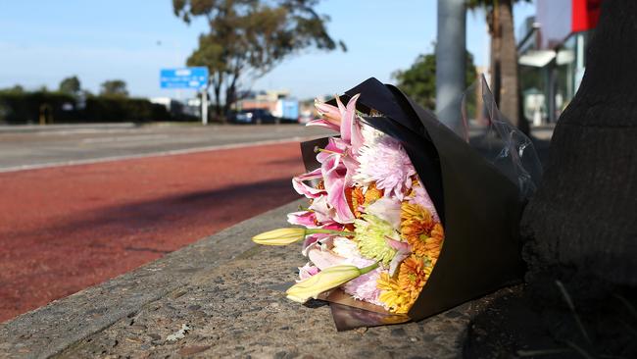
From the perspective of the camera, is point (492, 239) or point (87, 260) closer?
point (492, 239)

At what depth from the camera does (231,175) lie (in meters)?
10.5

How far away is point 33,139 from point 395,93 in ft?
71.2

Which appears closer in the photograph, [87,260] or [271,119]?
[87,260]

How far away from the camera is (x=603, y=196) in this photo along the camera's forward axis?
1784 mm

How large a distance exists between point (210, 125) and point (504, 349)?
156 feet

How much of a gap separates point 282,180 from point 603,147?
304 inches

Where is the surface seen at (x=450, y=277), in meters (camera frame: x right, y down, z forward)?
(0.39, 0.29, 2.06)

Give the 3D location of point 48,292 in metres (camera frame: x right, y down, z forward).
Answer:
(-1.45, 0.61, 3.76)

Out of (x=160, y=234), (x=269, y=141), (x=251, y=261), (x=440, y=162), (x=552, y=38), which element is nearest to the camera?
(x=440, y=162)

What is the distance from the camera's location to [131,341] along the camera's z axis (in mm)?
2125

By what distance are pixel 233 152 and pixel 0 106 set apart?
33.4 metres

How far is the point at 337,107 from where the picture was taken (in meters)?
2.36

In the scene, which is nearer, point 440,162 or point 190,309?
point 440,162

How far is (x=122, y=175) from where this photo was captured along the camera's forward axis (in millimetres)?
10555

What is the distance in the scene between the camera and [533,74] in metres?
46.4

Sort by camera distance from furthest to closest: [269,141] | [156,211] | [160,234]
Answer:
[269,141]
[156,211]
[160,234]

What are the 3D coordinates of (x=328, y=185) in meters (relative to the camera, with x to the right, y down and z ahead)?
(0.03, 0.02, 2.30)

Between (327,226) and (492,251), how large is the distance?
55 cm

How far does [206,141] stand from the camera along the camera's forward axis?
2070cm

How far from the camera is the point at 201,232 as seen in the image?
553cm

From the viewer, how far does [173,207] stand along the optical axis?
7031 millimetres

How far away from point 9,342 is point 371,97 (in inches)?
54.2
